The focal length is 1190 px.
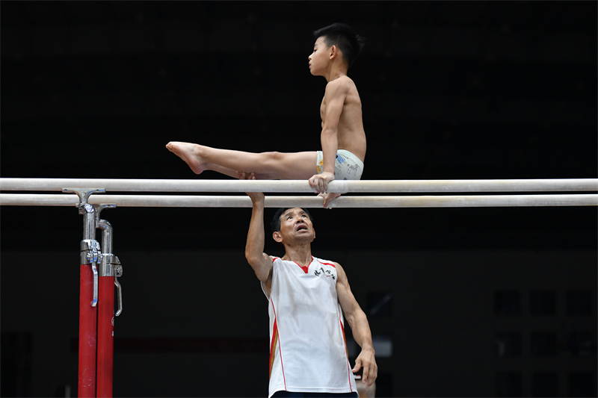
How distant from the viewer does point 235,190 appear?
614 cm

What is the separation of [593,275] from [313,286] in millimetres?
20365

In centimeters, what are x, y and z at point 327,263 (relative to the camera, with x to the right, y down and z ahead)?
(17, 39, 721)

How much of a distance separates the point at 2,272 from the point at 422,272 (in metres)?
9.36

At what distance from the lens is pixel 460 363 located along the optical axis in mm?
26141

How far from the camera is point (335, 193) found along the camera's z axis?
6648mm

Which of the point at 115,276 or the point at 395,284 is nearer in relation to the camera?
the point at 115,276

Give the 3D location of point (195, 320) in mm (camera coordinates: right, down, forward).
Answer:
(-2305, 2713, 26547)

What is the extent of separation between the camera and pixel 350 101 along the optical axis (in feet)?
22.9

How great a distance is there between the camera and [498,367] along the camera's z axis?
26000 mm

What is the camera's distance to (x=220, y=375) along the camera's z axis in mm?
26125

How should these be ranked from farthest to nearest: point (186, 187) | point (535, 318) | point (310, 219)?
point (535, 318) > point (310, 219) > point (186, 187)

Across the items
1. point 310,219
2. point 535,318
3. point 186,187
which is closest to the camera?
point 186,187

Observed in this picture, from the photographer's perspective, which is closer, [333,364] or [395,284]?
[333,364]

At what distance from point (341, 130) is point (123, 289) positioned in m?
20.1

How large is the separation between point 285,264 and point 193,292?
19.9m

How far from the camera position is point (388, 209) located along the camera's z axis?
28.7 meters

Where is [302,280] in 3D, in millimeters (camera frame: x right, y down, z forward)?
(19, 472, 6906)

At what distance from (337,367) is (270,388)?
393 millimetres

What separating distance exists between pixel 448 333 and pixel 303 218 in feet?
63.6

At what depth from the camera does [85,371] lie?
6.16 meters

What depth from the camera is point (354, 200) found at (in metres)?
6.95

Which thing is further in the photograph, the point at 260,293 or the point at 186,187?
the point at 260,293
